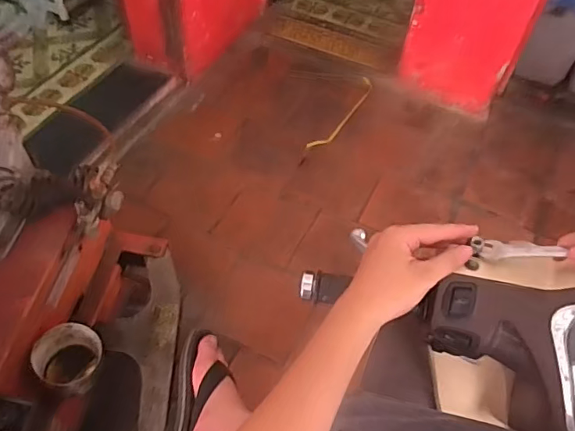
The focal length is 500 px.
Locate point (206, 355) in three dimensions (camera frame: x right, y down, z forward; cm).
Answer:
(-11.9, 20.7, 74.3)

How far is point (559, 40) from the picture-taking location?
7.017 feet

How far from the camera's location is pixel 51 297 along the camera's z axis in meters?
1.053

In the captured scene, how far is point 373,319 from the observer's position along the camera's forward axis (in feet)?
1.427

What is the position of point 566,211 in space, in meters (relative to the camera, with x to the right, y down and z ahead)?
(1.100, -0.017, 1.967)

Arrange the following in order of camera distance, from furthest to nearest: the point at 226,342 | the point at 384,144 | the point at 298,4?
the point at 298,4, the point at 384,144, the point at 226,342

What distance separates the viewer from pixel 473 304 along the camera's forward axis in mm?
476

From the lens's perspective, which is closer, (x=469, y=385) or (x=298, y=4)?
(x=469, y=385)

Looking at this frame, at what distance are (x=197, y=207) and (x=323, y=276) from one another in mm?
1301

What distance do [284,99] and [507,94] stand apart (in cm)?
102.4

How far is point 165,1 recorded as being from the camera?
1.902 metres

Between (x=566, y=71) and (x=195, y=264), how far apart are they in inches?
72.33

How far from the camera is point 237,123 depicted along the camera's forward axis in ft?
6.751

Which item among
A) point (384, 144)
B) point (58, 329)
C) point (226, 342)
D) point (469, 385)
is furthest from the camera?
point (384, 144)

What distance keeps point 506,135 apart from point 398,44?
2.192 feet

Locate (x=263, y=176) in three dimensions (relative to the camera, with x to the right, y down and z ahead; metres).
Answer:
(-0.090, -0.150, 1.906)

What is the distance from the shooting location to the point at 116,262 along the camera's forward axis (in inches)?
49.98

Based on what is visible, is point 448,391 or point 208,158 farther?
point 208,158

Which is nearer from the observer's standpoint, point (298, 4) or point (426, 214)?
point (426, 214)

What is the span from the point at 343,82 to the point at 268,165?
0.615 metres

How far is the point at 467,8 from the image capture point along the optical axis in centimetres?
185.7

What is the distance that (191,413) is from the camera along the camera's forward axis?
678 mm

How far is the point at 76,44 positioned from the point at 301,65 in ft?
3.204
